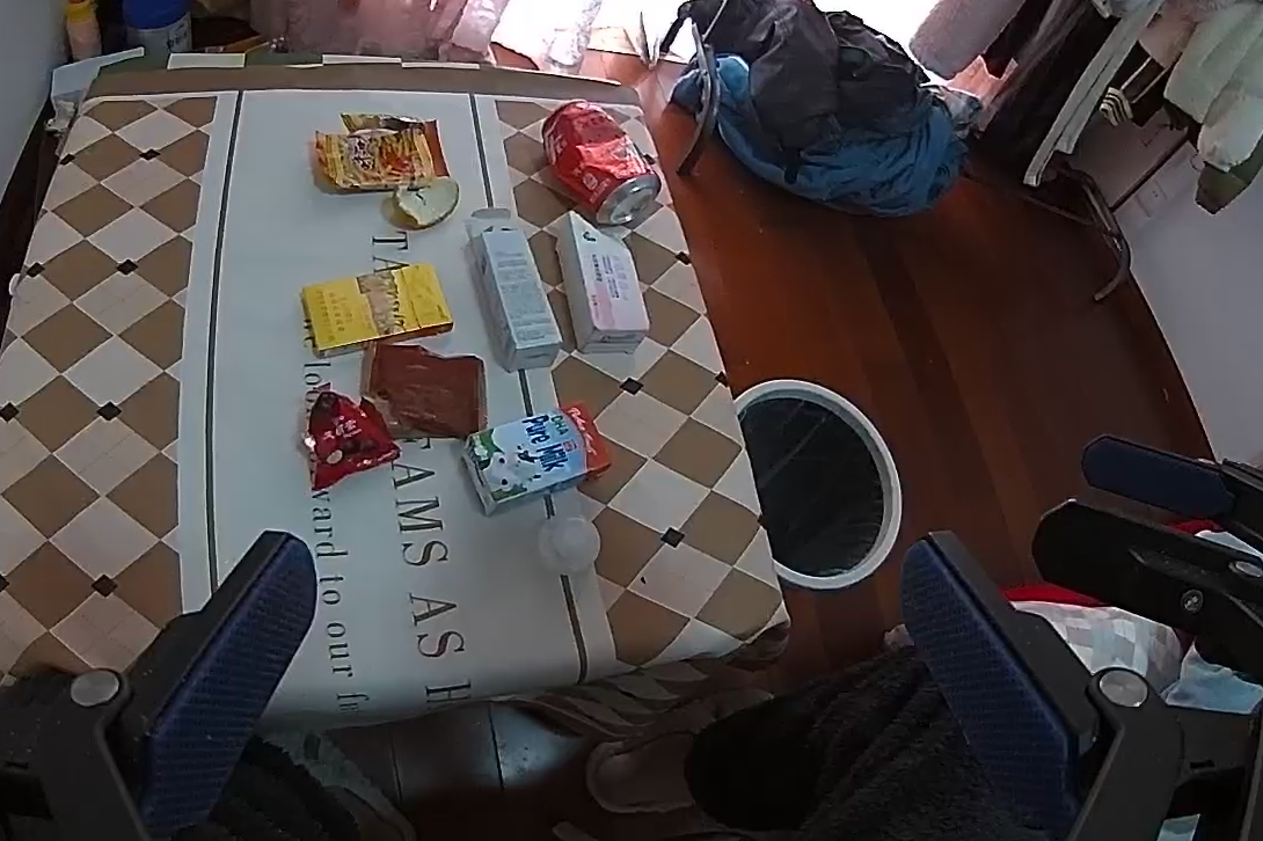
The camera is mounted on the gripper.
Assuming x increases rightward, does the yellow box at 374,306 have a smaller x-coordinate than the image's centre pixel?

yes

Suppose the image is mirrored so that its left and right trade places. Is the yellow box at 374,306 then on the right or left side?

right

